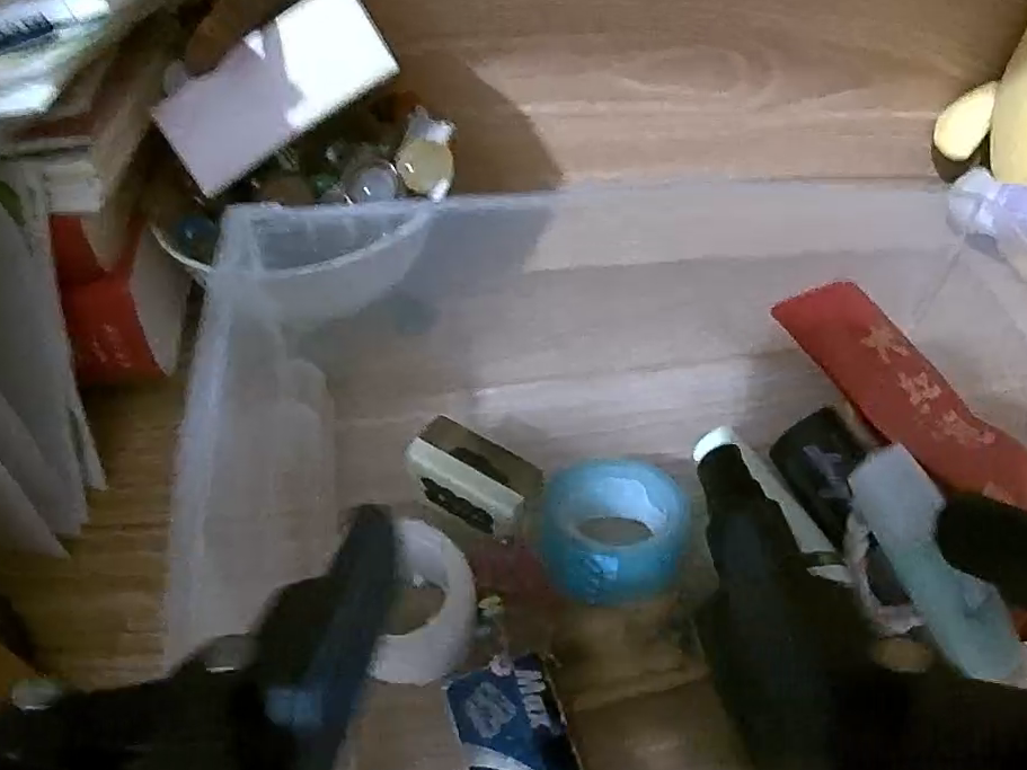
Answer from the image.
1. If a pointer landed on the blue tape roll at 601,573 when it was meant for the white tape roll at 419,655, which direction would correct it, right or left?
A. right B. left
B. left
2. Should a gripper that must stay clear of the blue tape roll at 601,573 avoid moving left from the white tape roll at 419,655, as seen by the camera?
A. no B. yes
A. no
